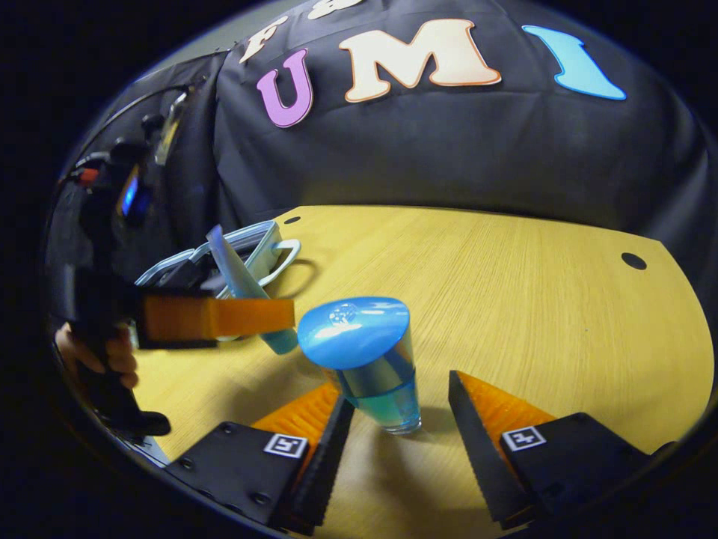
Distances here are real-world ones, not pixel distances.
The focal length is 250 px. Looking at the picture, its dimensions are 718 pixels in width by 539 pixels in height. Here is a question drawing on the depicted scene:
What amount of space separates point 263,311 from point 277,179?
87.1cm

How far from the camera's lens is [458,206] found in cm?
53.6

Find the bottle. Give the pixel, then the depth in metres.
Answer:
(369, 358), 0.073 metres

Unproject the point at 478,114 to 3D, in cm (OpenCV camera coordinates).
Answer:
(22.6, -37.3, 35.2)

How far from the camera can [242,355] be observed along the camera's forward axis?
285mm

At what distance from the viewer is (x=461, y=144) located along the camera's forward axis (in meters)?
0.42

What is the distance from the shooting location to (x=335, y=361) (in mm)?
75

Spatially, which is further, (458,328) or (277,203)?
(277,203)

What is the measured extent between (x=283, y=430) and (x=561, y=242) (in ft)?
1.60

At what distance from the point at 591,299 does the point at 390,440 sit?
308 millimetres

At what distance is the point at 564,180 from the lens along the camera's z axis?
325 mm

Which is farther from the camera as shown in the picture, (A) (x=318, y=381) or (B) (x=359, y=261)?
(B) (x=359, y=261)

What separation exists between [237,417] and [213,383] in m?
0.08

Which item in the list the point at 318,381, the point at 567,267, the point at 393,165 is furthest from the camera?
the point at 393,165

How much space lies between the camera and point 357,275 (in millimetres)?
382

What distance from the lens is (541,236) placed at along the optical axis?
1.160 ft

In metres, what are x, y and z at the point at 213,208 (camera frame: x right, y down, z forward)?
(-0.759, -0.351, 1.030)

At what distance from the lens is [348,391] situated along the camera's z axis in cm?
8.8
